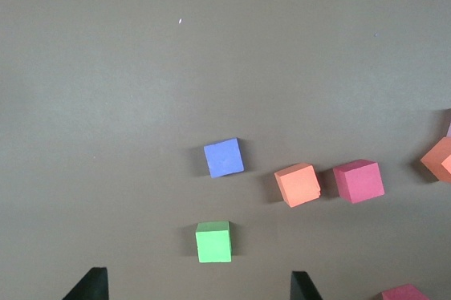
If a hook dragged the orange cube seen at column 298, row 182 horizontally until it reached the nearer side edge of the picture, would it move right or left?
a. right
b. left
a
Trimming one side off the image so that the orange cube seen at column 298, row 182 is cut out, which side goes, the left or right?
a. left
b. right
b
